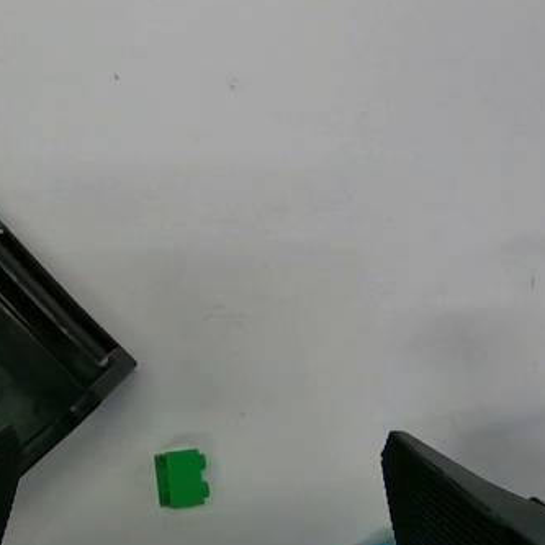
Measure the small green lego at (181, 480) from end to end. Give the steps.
Physical size ≈ 3.2 cm
Opposite edges: (178, 451), (185, 508)
Size in pixels = sqrt((185 - 178)^2 + (508 - 451)^2) = 57 px
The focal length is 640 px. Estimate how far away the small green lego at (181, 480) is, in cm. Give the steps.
Distance from the camera = focal length * physical size / size in pixels = 640 * 3.2 / 57 = 35.9 cm
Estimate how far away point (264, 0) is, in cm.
46.3
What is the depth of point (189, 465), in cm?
35.8
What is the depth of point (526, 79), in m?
0.536
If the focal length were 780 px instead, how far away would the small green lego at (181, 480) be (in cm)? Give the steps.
Distance from the camera = focal length * physical size / size in pixels = 780 * 3.2 / 57 = 43.8 cm
